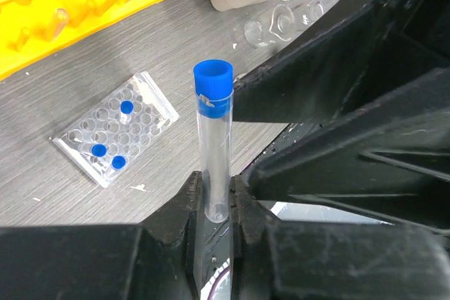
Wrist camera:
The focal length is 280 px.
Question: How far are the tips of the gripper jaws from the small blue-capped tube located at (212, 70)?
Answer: About 7.2 cm straight-line.

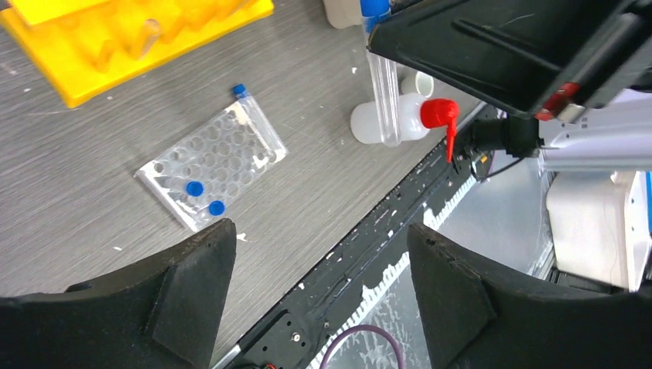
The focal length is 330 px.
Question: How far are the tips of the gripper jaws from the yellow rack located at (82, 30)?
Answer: About 27.7 cm straight-line.

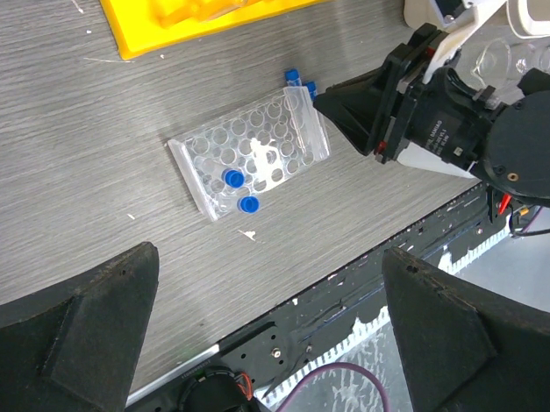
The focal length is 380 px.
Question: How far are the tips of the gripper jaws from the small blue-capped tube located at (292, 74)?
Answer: About 26.0 cm straight-line.

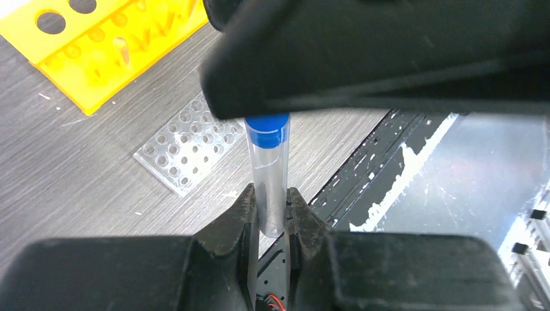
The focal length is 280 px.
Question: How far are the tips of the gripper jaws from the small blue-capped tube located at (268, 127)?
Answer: About 7.9 cm straight-line.

